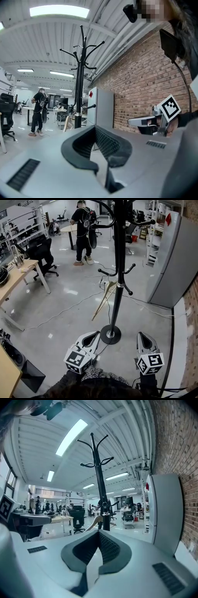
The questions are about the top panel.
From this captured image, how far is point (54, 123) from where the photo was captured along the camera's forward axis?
8.061 ft

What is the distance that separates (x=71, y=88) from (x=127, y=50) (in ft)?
15.171

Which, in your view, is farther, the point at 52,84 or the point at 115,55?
the point at 52,84

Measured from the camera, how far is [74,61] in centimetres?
212.2

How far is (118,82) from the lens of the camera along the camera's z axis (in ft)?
4.981

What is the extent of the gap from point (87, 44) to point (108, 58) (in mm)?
835

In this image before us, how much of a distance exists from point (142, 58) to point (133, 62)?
226 millimetres

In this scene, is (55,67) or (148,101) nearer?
(148,101)

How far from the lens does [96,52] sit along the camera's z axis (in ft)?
5.721

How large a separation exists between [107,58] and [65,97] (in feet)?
14.956

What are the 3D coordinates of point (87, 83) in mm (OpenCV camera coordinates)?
(-782, -1052, 3762)

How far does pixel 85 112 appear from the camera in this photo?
3734 mm

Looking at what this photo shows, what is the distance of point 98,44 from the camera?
1.419m

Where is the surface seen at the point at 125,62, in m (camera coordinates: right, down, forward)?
(0.697, -0.954, 1.326)

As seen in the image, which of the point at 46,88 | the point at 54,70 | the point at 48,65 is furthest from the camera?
the point at 46,88

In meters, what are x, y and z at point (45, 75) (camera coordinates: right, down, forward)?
(-3.473, -1.581, 2.802)

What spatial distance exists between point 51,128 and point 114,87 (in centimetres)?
294.0

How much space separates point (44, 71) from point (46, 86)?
6.544 feet

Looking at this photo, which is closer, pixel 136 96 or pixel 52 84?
pixel 136 96

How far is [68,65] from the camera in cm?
226.2

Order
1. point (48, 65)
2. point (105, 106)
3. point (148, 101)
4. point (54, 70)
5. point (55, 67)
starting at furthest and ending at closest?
point (54, 70)
point (55, 67)
point (48, 65)
point (105, 106)
point (148, 101)

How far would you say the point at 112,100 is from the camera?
4.975ft

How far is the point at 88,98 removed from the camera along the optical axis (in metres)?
1.684
